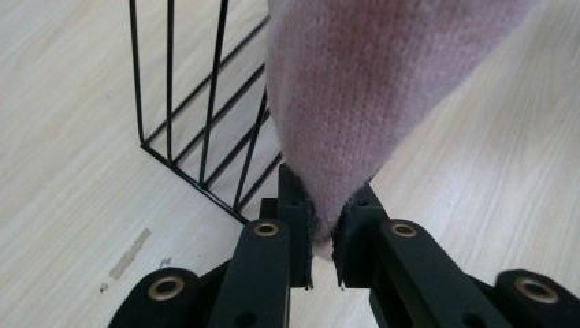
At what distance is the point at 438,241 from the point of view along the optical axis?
0.220m

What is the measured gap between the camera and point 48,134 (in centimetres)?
24.8

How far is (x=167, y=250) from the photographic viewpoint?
21.5 centimetres

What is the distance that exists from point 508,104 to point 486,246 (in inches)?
5.14

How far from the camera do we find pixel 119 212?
0.738ft

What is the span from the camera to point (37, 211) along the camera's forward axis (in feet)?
0.739

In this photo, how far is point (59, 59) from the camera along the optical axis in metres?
0.274

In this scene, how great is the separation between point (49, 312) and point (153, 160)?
0.123 m

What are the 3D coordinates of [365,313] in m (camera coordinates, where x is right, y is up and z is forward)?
(0.052, -0.102, 0.202)

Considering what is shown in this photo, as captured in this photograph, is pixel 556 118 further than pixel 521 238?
Yes

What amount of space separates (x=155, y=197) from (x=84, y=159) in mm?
71

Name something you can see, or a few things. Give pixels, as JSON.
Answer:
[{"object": "pink knit", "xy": [356, 89]}]

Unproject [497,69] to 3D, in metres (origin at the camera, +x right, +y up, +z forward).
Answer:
(0.193, 0.089, 0.274)

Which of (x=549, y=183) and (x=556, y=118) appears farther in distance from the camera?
(x=556, y=118)

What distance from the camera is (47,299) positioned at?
20.4 cm

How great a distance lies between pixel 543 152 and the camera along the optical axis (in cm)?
24.6

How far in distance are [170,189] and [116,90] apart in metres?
0.110

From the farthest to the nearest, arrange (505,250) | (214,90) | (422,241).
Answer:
1. (505,250)
2. (214,90)
3. (422,241)
